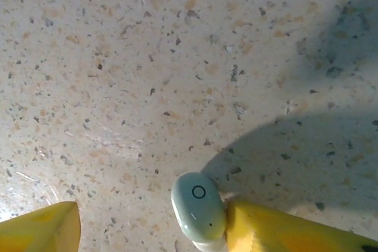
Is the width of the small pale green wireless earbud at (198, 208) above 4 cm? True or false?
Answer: false
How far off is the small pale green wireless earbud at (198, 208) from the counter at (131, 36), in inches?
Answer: around 2.3 in
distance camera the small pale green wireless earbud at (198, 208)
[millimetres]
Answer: around 91 mm
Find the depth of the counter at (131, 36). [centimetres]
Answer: around 10.0 cm
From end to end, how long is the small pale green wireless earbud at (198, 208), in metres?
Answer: around 0.028 m
